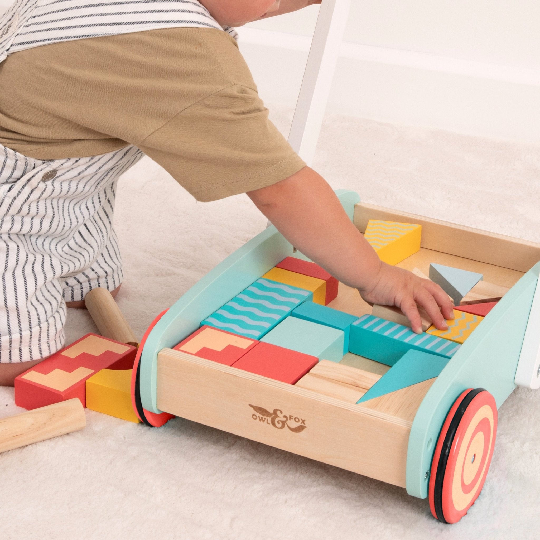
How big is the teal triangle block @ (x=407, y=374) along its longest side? approx. 75 mm
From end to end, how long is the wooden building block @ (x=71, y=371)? approx. 106 mm
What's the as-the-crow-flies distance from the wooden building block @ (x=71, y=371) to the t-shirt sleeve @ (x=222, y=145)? approx. 231 mm
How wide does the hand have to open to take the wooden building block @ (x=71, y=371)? approx. 50 mm
